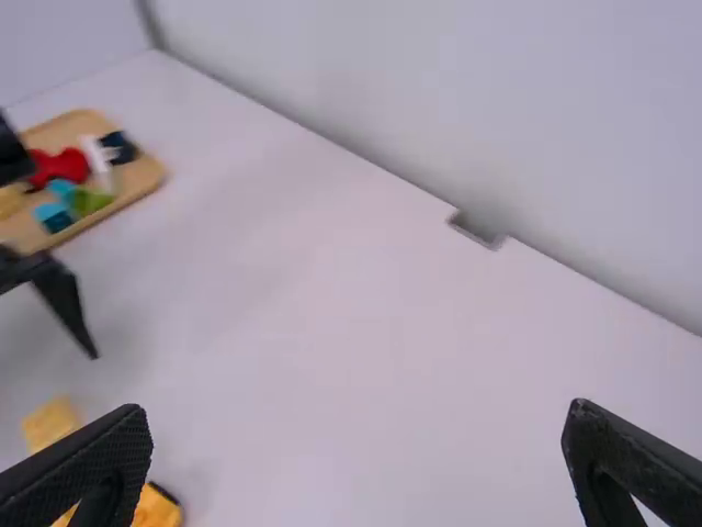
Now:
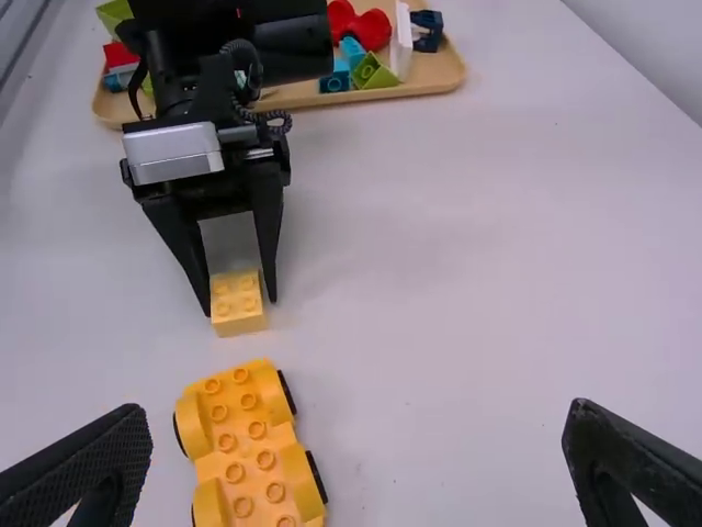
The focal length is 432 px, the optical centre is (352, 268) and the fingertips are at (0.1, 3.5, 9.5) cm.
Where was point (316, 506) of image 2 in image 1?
[170, 509]
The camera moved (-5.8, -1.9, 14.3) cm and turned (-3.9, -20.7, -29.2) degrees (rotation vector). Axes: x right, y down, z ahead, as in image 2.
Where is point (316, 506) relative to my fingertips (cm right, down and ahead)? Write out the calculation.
Match in image 1: (170, 509)
Lens distortion: small
Corrected for the turn = (170, 509) rotated by (3.9, 20.7, 29.2) degrees = (260, 382)
Disparity in y = 382 - 506 = -124 px
Pixels from centre = 382 - 268 = 114 px
Depth = (focal length * move down - pixels from centre * move ahead) / disparity = (432 * (-1.9) - 114 * 14.3) / (-124) = (-820.8 - 1630.2) / (-124) = -2451 / (-124) = 19.8 cm
Right of the camera = (x - centre x) * depth / focal length = (316 - 352) * 19.8 / 432 = -1.7 cm
Down from the camera = (y - centre y) * depth / focal length = (506 - 268) * 19.8 / 432 = 10.9 cm
From the fingertips = (right, down, depth) - fingertips = (-1.7, 10.9, 19.8) - (0.1, 3.5, 9.5) = (-1.8, 7.4, 10.3) cm
Is that point where the fingertips would close? no
